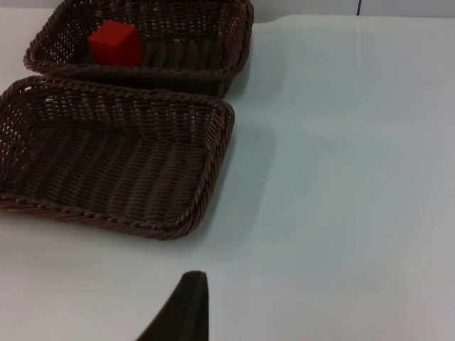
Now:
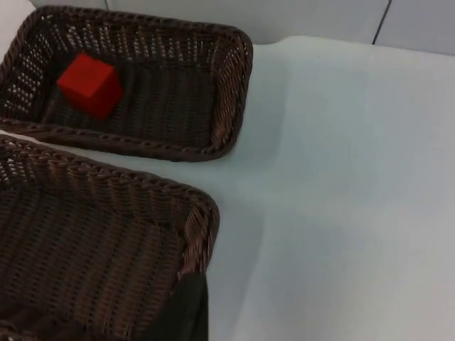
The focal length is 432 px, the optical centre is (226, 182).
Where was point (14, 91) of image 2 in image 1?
[50, 53]
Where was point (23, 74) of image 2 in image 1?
[58, 43]
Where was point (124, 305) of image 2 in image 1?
[152, 200]
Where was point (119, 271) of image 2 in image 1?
[146, 177]
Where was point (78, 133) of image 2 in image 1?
[107, 69]
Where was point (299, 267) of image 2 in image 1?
[312, 166]
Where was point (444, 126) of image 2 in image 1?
[429, 60]
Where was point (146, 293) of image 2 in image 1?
[172, 190]
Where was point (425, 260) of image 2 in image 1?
[429, 152]
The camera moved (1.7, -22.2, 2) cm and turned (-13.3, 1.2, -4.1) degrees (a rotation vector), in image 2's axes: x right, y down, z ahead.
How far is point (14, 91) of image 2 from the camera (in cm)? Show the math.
In image 1: (50, 53)
Lens distortion: small
Without the rotation = (50, 53) rotated by (13.3, -1.2, 4.1) degrees = (34, -83)
Parallax in y = -83 - 91 = -174 px
Pixels from centre = -83 - 182 = -265 px
Depth = (focal length × move down - pixels from centre × move ahead) / parallax = (432 × (-22.2) - (-265) × 2) / (-174) = (-9590.4 - (-530)) / (-174) = -9060.4 / (-174) = 52.1 cm
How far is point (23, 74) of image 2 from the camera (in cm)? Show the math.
In image 1: (58, 43)
Lens distortion: small
Without the rotation = (58, 43) rotated by (13.3, -1.2, 4.1) degrees = (43, -95)
Parallax in y = -95 - 74 = -169 px
Pixels from centre = -95 - 182 = -277 px
Depth = (focal length × move down - pixels from centre × move ahead) / parallax = (432 × (-22.2) - (-277) × 2) / (-169) = (-9590.4 - (-554)) / (-169) = -9036.4 / (-169) = 53.5 cm
